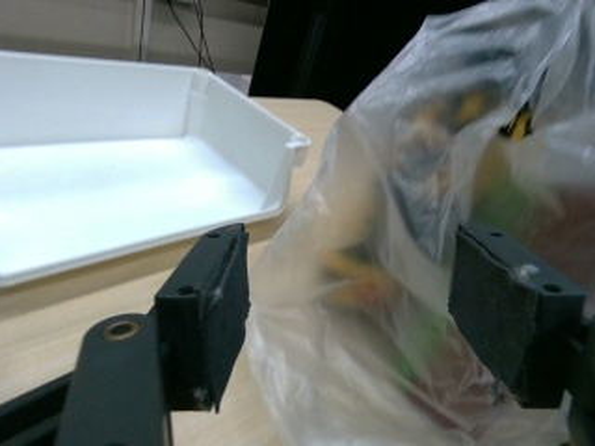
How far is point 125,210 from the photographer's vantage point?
34.8 centimetres

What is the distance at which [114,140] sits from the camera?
0.439 metres

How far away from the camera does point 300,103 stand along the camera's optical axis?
757 millimetres

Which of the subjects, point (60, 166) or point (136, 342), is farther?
point (60, 166)

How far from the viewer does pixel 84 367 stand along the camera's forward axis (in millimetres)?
60

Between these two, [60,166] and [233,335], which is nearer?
[233,335]

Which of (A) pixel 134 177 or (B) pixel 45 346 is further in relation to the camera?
(A) pixel 134 177

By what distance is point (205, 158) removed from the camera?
0.463 metres

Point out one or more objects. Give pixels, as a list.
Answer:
- crinkly film (409, 270)

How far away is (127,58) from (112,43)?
0.074 metres

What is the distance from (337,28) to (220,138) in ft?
3.845

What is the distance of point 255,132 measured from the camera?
427mm

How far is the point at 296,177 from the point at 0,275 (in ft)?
1.052

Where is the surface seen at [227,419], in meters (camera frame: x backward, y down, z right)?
(-0.224, 0.108, -0.038)

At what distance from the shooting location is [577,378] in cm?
6.5

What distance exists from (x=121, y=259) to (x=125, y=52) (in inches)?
61.24

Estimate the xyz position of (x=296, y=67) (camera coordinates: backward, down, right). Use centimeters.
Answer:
(-154.4, -59.4, -0.1)

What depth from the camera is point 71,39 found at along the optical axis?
146.8 centimetres
